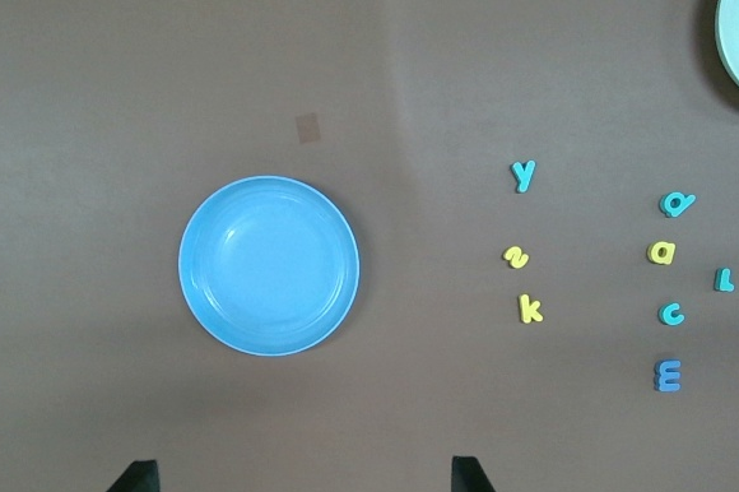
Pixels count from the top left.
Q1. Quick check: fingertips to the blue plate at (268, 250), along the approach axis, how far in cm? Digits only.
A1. 39.7

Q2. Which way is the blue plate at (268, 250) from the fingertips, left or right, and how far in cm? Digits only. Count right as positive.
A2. -7.0

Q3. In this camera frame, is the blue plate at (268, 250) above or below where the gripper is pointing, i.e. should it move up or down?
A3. up

